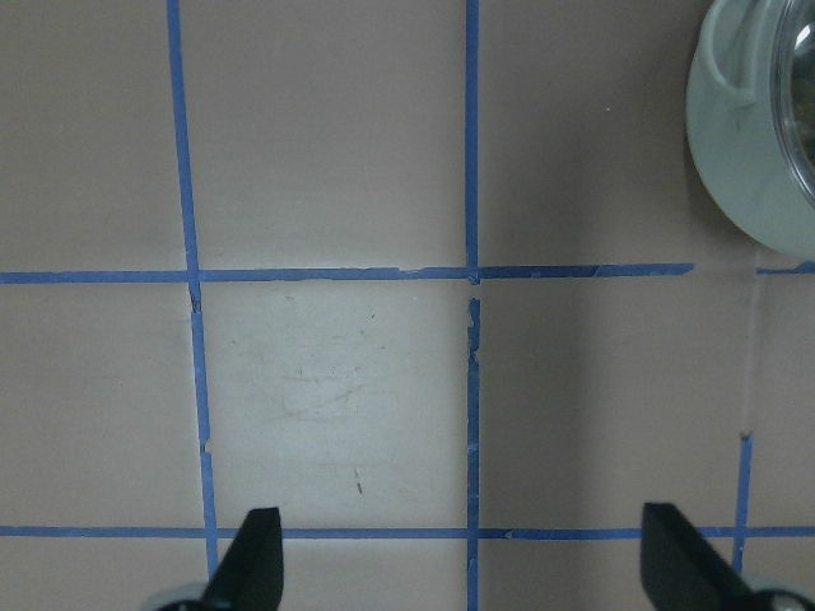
Aligning with the lid. Lateral correction? Vertical correction?
right 21.8 cm and up 16.5 cm
With 50 cm more along my pointing direction, would I still be short of the lid?
nope
